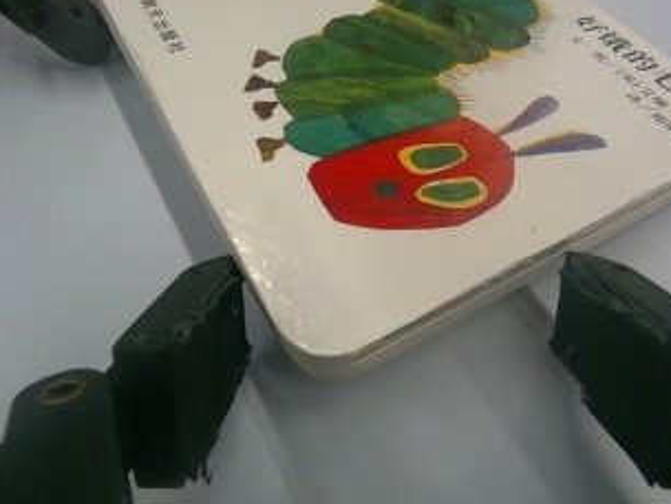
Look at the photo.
**How far from the camera would you say the book located at (422, 124) is in millimetres?**
Approximately 107 millimetres.

**Please tell me the depth of the point at (572, 469) as seen from the camera. Use millimetres.**
It's roughly 89 millimetres from the lens.

**I'd like the distance from the camera to the point at (665, 339). Use millimetres.**
It's about 60 millimetres away.

**In three-dimensional space, how far apart are the point at (431, 204) and the book located at (422, 124) in millimetres?**
About 23 millimetres apart.

**what's the real distance the point at (230, 478) to the point at (665, 339)
Use millimetres.**
~80 millimetres

**Give the depth of the point at (230, 478) relative to the camera. Use millimetres.**
95 millimetres or so.

**what's the real distance the point at (572, 469) to the point at (539, 255)
Use millimetres.**
About 42 millimetres, straight-line.

